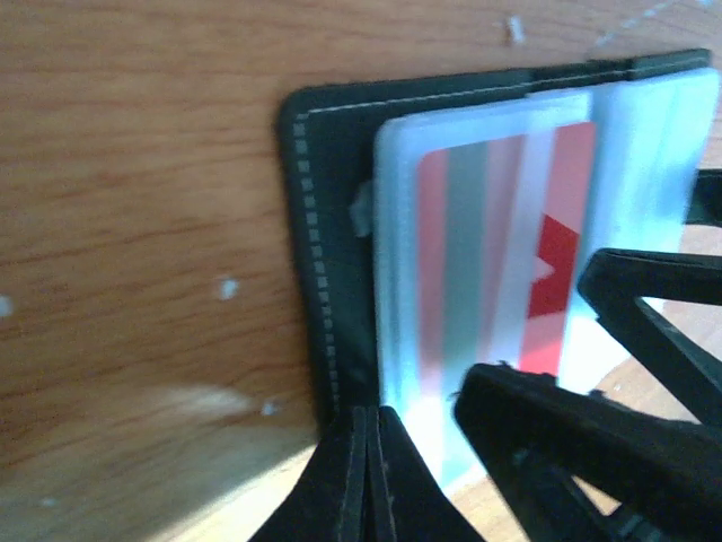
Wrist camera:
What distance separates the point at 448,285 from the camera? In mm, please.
Its depth is about 89mm.
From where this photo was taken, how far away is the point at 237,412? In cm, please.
About 8.3cm.
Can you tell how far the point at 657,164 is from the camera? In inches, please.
It's roughly 5.0in from the lens.
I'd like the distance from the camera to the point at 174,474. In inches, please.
3.1in.
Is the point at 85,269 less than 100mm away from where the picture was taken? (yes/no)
yes
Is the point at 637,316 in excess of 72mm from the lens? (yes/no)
yes
